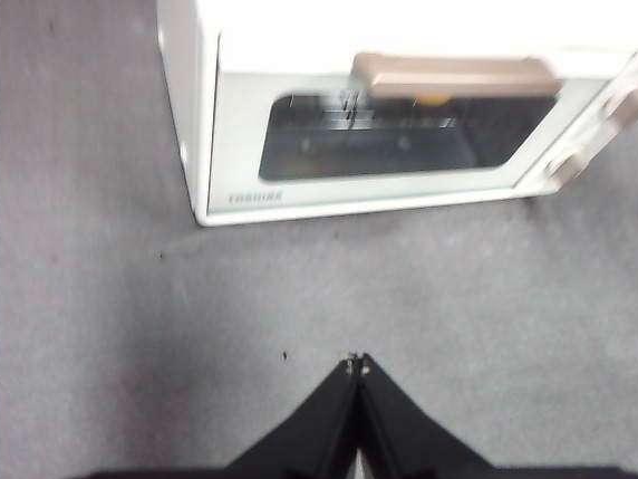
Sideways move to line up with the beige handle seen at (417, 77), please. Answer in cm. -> 3.2cm to the right.
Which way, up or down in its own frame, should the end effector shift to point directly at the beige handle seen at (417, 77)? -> Up.
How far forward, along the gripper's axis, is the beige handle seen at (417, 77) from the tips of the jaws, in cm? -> Roughly 19.5cm.
